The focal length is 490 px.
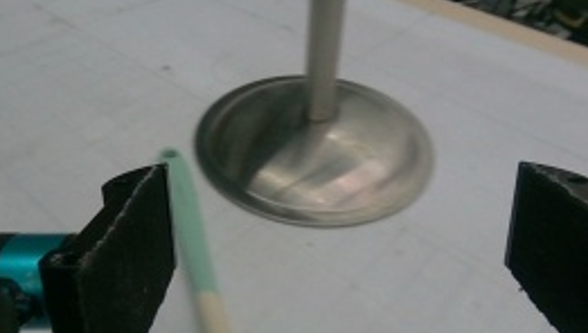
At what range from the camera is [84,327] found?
6.4cm

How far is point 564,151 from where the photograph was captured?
31.8 cm

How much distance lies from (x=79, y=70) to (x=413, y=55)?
260 millimetres

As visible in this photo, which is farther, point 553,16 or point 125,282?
point 553,16

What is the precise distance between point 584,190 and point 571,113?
0.308 m

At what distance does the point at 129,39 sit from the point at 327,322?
0.961 ft

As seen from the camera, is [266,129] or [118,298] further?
[266,129]

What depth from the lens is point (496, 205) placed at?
0.276 meters

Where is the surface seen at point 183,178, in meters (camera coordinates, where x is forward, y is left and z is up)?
(0.275, 0.062, -0.007)

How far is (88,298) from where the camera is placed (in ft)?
0.214

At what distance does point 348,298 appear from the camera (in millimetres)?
223

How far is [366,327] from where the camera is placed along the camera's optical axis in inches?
8.36

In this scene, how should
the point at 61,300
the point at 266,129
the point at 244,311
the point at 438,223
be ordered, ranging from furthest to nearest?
1. the point at 266,129
2. the point at 438,223
3. the point at 244,311
4. the point at 61,300

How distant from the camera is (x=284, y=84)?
1.146ft

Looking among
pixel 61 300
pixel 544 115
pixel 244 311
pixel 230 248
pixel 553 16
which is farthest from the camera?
pixel 553 16

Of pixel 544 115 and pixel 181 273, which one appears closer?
pixel 181 273

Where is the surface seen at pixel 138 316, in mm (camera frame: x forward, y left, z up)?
(81, 26, -25)

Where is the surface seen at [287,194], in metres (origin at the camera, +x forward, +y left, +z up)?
(0.266, 0.004, -0.015)

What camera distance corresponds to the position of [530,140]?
1.065ft

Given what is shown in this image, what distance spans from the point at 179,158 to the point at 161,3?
229mm

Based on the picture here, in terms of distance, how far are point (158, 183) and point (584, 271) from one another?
3.03 inches

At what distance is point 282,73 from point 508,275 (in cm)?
21.4

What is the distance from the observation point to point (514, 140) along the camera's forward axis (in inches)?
12.74
